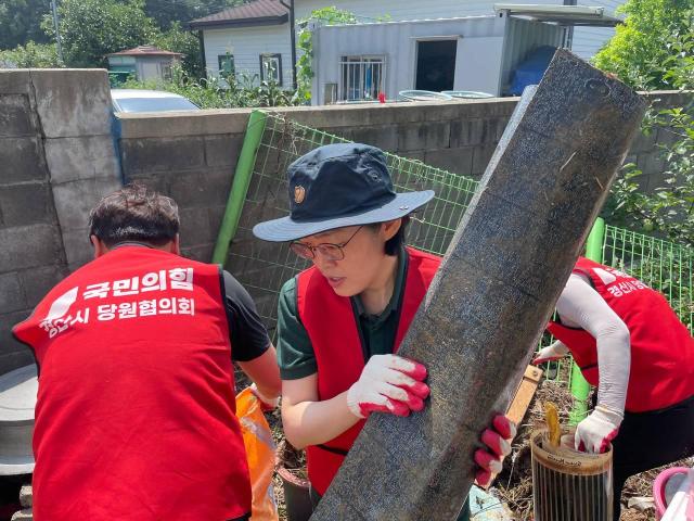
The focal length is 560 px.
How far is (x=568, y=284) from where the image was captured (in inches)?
80.7

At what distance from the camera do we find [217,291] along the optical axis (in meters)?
1.89

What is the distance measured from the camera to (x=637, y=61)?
26.4ft

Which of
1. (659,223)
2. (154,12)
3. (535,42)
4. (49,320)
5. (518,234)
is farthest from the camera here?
(154,12)

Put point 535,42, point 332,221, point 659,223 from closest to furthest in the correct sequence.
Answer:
point 332,221 → point 659,223 → point 535,42

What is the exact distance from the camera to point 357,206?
1400 millimetres

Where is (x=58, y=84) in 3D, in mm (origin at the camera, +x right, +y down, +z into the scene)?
(-1576, -961, 3049)

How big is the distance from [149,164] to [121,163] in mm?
155

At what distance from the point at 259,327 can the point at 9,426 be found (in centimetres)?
148

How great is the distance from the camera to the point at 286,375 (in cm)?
160

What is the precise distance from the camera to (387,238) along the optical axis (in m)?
1.53

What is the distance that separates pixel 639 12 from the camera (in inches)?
355

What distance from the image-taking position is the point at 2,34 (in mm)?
55188

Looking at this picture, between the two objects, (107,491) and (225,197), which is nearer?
(107,491)

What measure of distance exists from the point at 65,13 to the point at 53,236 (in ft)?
132

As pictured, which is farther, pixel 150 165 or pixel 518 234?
pixel 150 165

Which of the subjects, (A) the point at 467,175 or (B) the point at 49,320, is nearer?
(B) the point at 49,320

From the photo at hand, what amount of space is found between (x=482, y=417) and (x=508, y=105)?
462cm

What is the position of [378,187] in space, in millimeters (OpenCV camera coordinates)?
(82, -188, 1434)

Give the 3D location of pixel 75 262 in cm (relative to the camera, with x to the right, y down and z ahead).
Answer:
(-161, 1, 332)

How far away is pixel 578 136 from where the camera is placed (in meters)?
1.01

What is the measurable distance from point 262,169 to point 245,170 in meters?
0.19

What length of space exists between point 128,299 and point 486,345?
1.13 m
